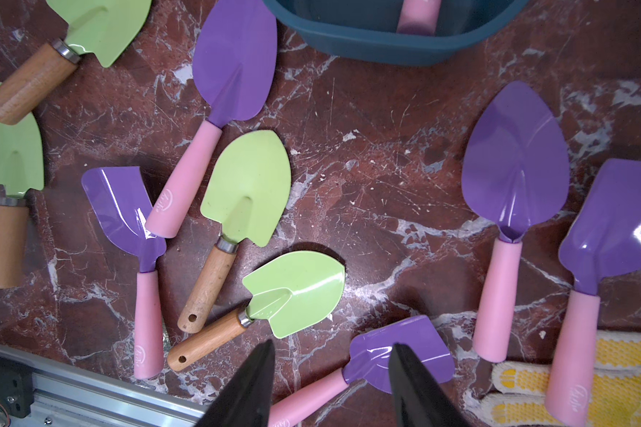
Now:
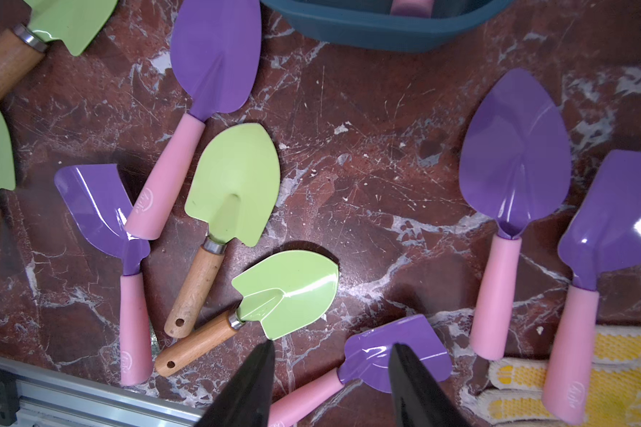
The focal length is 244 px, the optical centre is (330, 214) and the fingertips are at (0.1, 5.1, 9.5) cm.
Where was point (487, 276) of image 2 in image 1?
[489, 279]
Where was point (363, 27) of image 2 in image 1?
[372, 44]
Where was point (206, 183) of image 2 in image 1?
[221, 186]
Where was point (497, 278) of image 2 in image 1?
[499, 282]
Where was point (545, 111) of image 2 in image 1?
[546, 122]
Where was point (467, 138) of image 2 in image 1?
[469, 146]
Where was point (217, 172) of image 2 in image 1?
[231, 176]
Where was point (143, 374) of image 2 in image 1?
[154, 369]
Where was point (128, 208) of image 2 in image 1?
[148, 208]
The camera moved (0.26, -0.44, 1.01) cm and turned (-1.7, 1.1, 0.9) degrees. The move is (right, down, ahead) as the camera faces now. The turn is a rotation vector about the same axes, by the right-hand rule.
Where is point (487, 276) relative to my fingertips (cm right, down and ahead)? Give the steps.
In image 1: (489, 279)
Lens distortion: small
Without the rotation = (489, 279) rotated by (1.7, -1.1, -0.9) degrees = (482, 268)
Disparity in y = 268 − 276 = -8 px, too small to triangulate
Estimated depth ≈ 19.2 cm
Right of the camera ≈ 12.4 cm
Down from the camera ≈ 4.6 cm
From the fingertips = (right, down, depth) − fingertips = (12.4, 4.6, 19.2) − (0.1, 5.1, 9.5) = (12.3, -0.5, 9.7) cm
Between the fingers? no
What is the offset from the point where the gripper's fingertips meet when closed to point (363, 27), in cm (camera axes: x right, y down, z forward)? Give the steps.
In image 1: (372, 44)
Lens distortion: small
Without the rotation = (372, 44) rotated by (1.7, -1.1, -0.9) degrees = (365, 33)
Disparity in y = 33 − 27 = 6 px, too small to triangulate
Estimated depth ≈ 12.8 cm
Right of the camera ≈ 1.8 cm
Down from the camera ≈ -9.2 cm
From the fingertips = (right, down, depth) − fingertips = (1.8, -9.2, 12.8) − (0.1, 5.1, 9.5) = (1.7, -14.3, 3.3) cm
Between the fingers? no
